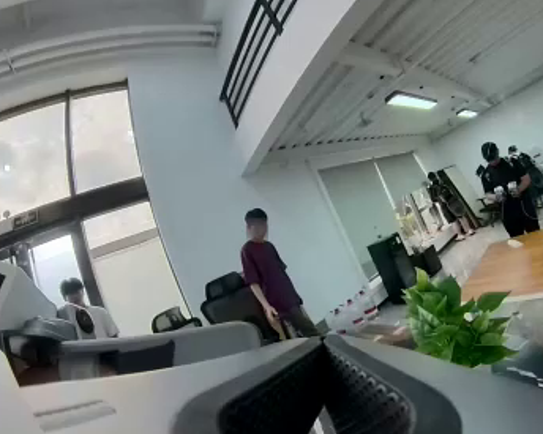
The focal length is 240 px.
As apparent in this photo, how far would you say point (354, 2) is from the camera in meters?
1.093

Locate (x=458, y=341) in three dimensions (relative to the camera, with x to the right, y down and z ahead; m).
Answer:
(0.361, 0.256, 0.348)

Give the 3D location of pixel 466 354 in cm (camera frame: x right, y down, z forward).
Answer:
(38.3, 28.8, 34.0)

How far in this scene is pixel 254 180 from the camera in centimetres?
332.7

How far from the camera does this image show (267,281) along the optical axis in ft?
6.942

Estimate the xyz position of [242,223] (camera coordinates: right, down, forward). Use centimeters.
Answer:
(-37.3, 7.9, 309.1)

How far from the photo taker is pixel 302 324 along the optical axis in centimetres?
205.3

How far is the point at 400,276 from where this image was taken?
309.7cm

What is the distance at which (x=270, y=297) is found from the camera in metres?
2.093

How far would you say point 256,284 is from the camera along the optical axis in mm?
2077

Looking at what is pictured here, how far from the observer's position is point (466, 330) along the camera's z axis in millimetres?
347

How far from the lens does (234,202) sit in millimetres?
3132
